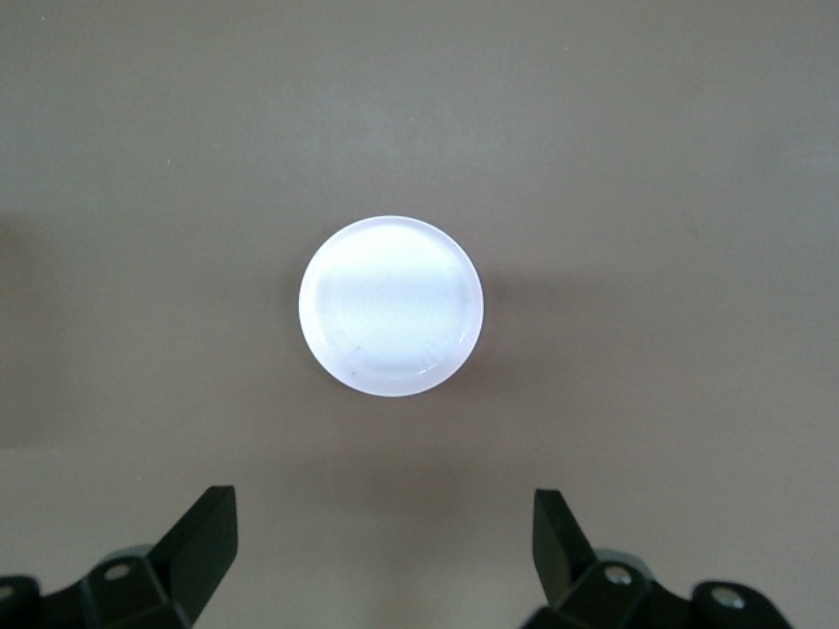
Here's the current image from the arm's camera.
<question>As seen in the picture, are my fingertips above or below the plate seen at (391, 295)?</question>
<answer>below</answer>
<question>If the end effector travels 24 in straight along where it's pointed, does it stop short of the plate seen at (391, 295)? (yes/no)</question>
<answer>no</answer>
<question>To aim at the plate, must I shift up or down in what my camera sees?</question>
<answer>up</answer>
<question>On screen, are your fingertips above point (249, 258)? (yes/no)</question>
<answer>no</answer>
